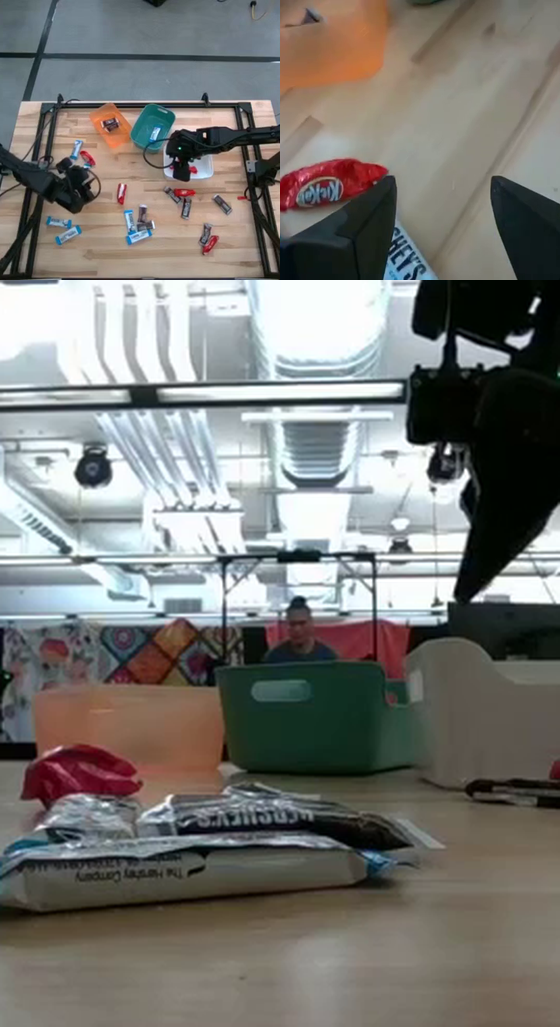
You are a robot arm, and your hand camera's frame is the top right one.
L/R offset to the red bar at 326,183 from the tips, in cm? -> left 7.8
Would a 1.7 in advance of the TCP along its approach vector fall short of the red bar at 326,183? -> yes
